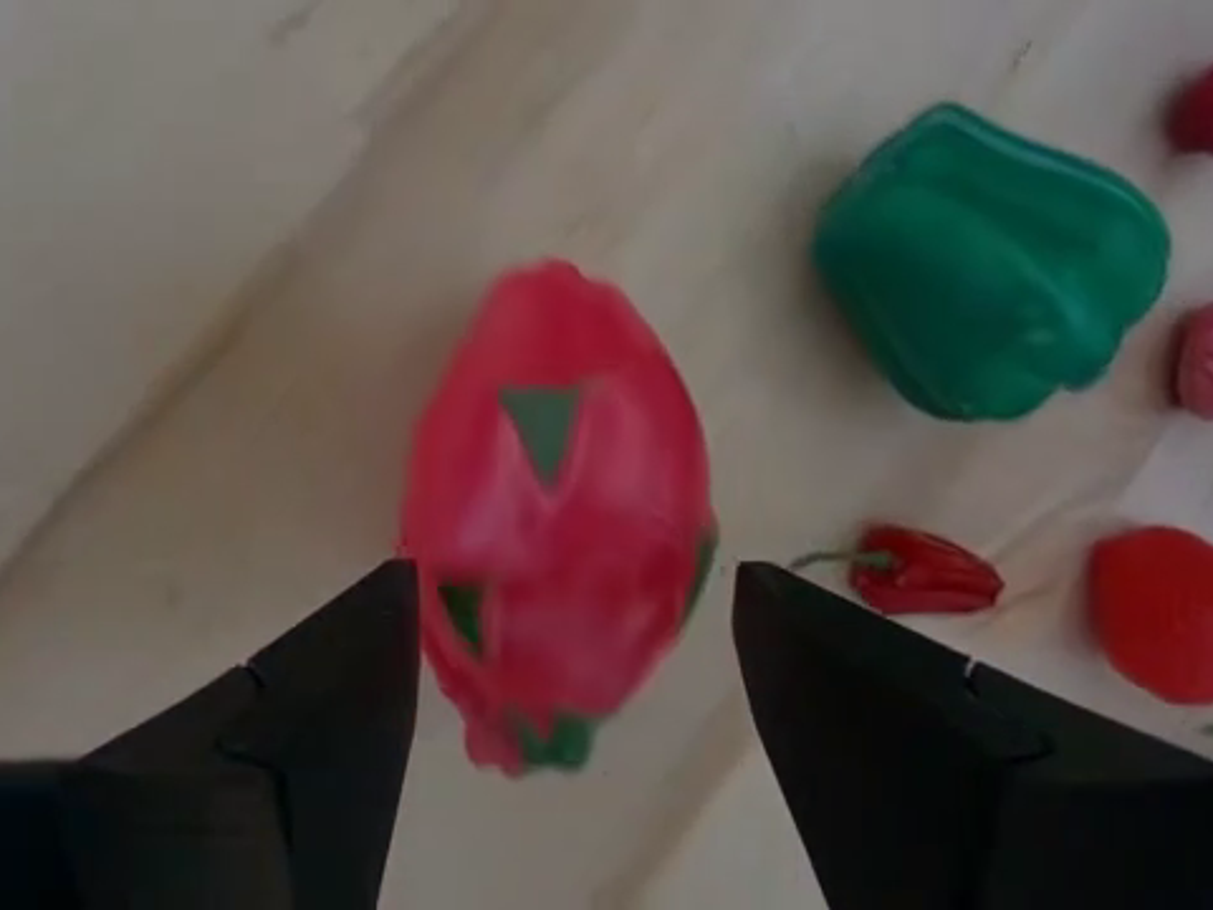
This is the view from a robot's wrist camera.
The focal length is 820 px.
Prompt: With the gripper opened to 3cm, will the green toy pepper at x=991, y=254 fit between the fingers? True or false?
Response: false

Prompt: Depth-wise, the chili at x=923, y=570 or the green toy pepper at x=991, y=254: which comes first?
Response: Looks like the green toy pepper.

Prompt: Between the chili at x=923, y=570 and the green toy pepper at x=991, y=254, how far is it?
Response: ~69mm

